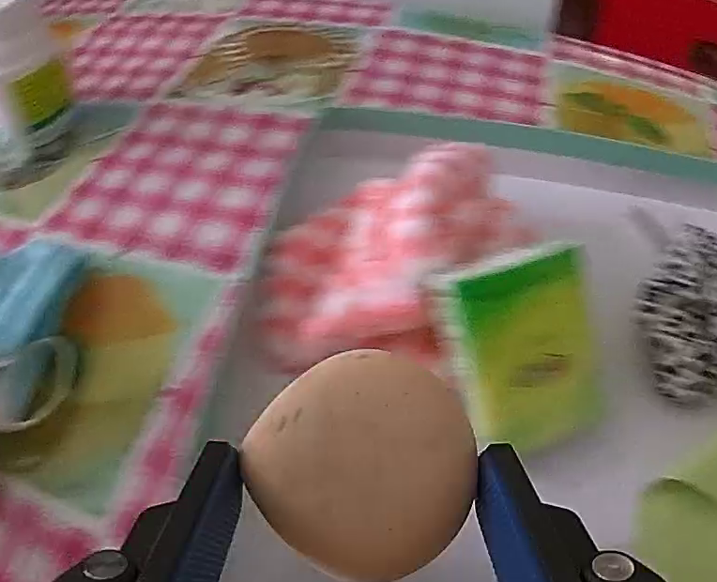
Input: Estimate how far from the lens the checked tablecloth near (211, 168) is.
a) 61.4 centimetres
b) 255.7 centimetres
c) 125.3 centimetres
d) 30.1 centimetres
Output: d)
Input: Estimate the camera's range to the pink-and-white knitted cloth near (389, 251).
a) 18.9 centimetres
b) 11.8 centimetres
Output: a)
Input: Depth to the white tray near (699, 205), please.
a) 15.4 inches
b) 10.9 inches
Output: b)
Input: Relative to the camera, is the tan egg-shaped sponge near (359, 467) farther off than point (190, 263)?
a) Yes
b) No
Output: b)
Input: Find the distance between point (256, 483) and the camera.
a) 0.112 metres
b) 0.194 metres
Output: a)
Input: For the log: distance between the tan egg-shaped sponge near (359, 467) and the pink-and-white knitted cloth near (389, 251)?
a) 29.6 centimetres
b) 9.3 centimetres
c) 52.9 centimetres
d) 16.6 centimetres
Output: b)
